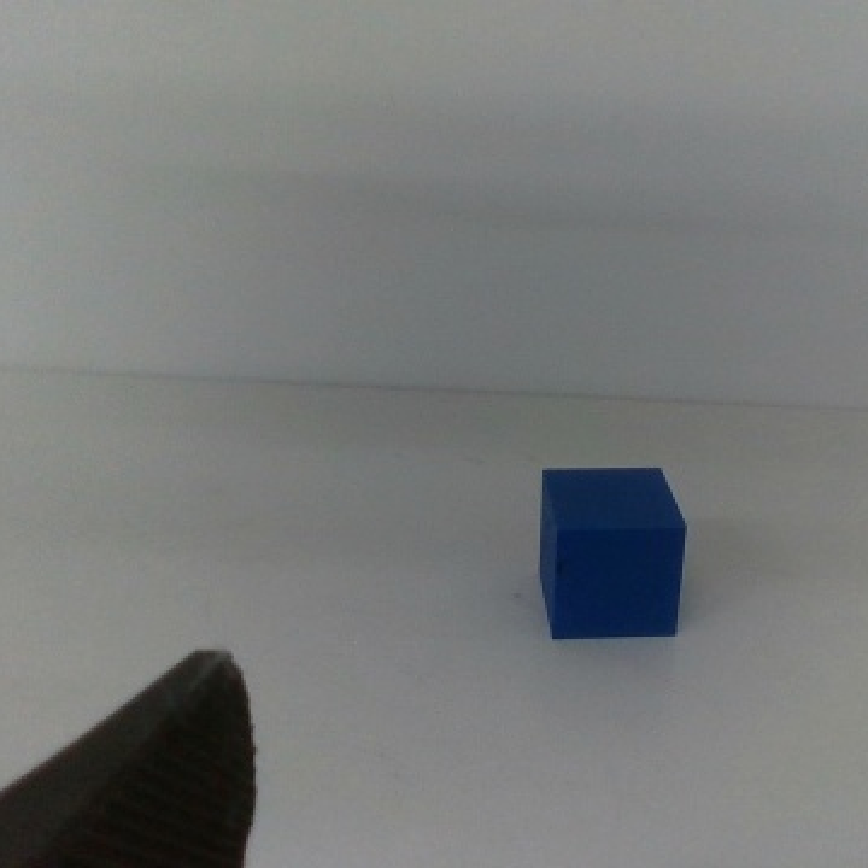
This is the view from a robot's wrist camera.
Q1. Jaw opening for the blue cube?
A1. About 0.055 metres, judging by the image.

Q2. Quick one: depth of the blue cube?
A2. About 0.415 metres.

